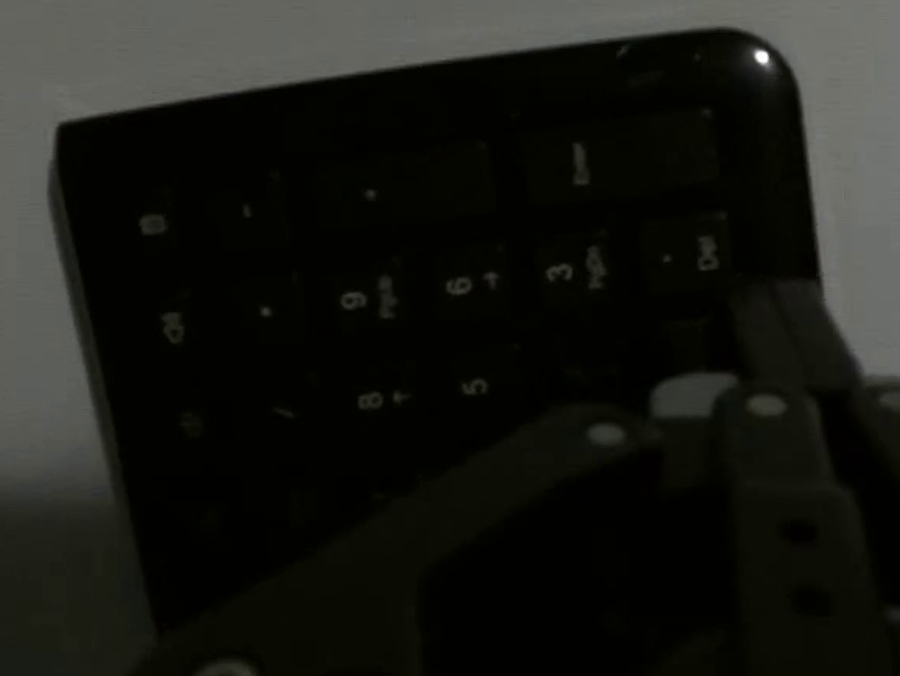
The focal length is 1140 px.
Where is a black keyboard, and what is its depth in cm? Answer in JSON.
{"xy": [412, 252], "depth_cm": 21.3}
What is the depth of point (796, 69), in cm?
21.6
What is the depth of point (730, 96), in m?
0.206
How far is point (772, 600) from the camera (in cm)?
8.9
